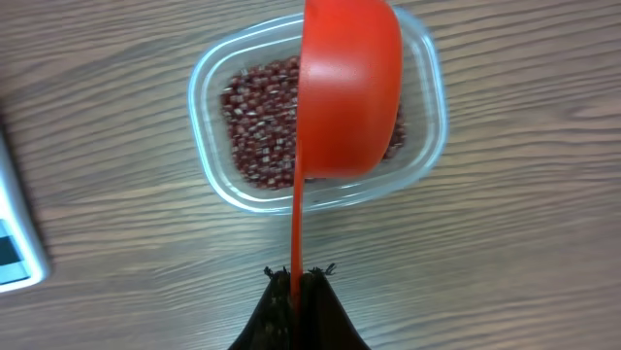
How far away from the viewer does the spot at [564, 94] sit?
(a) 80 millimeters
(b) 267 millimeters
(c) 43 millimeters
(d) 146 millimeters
b
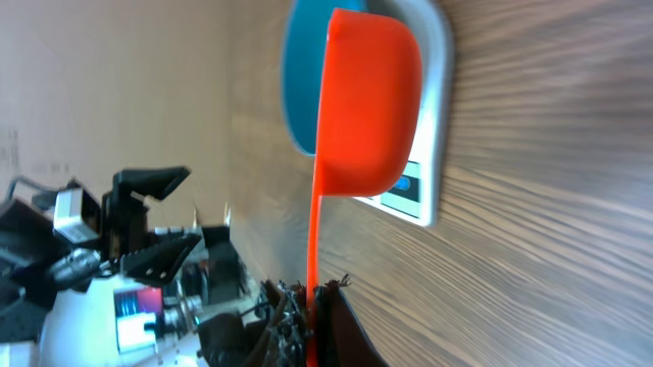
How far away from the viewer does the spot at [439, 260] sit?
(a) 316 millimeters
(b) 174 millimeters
a
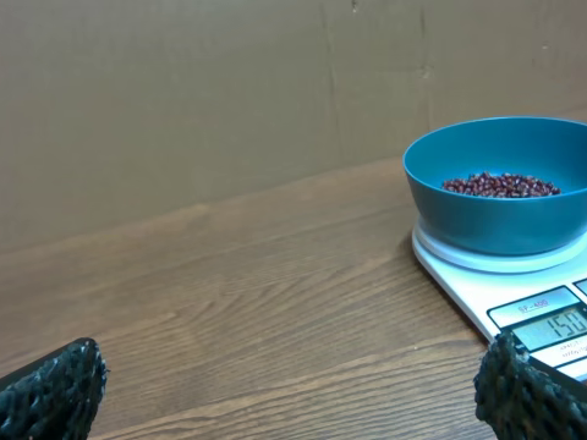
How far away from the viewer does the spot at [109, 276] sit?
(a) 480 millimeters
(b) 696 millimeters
a
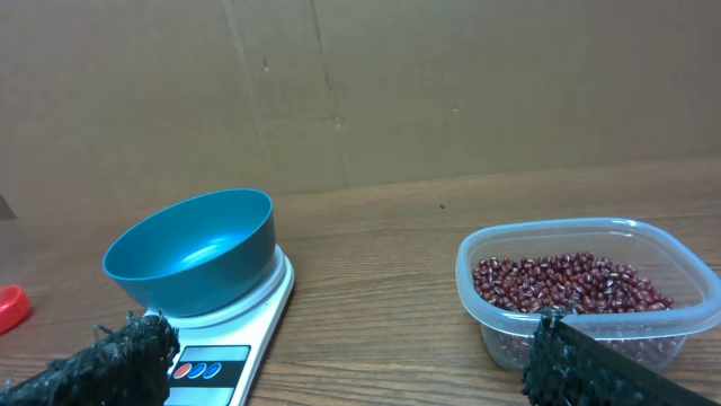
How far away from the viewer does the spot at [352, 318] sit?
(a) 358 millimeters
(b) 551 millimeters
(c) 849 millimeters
a
